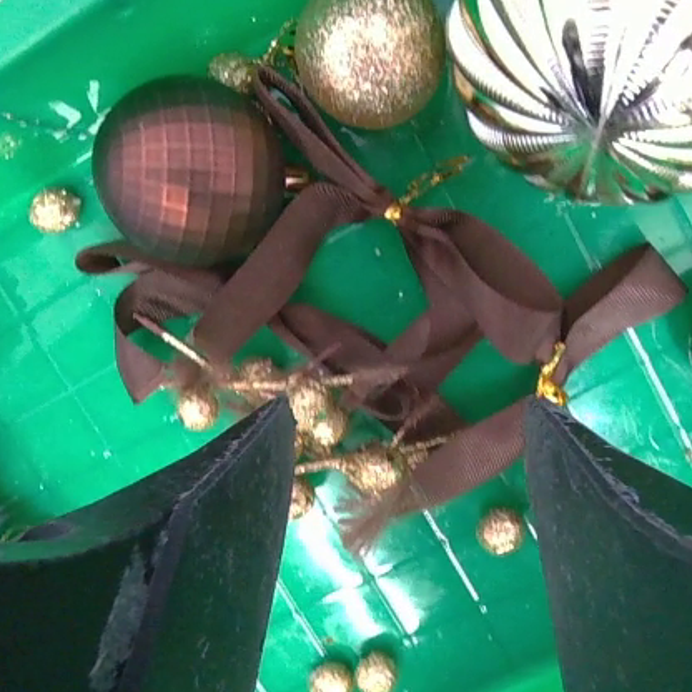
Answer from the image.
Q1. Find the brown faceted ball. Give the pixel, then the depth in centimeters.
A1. (192, 168), 15 cm

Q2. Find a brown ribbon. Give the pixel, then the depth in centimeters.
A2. (439, 301), 18 cm

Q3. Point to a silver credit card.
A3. I can't tell, because I don't see any silver credit card.

